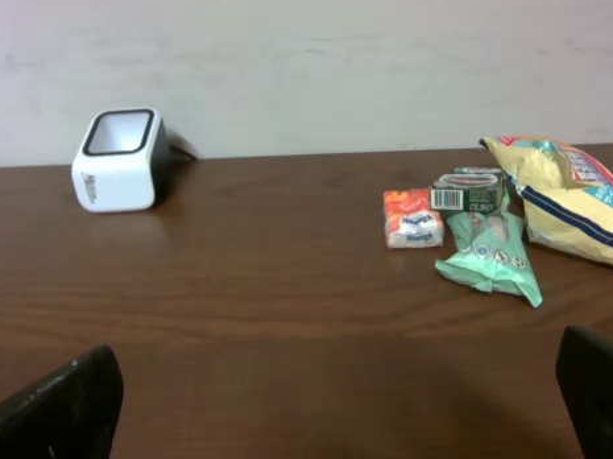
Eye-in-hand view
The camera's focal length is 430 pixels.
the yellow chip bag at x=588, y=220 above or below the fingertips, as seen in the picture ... above
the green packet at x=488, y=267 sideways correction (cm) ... 12.5 to the right
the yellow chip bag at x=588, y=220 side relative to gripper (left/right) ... right
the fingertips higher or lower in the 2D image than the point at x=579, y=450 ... higher
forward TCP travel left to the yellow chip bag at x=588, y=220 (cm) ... 24.6
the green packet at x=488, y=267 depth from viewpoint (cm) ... 33.8
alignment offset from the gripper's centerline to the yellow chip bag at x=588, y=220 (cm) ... 21.1 to the right / 7.4 down
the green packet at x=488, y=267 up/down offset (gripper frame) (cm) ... 10.3 down
